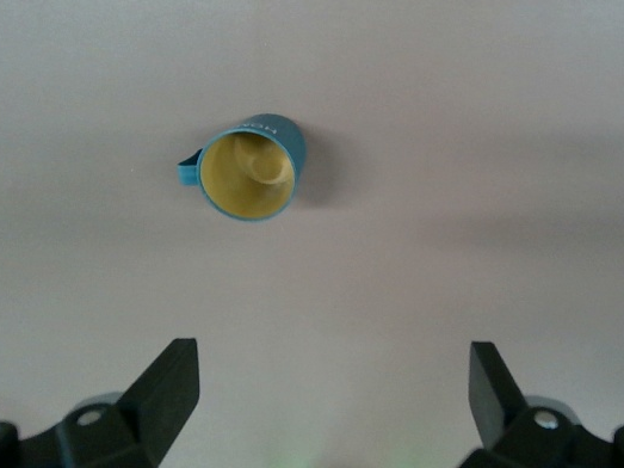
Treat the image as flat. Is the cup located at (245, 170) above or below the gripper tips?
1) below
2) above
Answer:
2
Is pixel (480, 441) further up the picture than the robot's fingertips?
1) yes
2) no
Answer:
2
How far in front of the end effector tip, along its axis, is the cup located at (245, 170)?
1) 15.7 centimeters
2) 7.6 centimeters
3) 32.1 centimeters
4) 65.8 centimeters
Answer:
3
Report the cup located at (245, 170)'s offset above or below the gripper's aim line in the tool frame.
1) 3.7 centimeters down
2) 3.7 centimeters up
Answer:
2
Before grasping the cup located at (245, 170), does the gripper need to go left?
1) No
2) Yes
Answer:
2
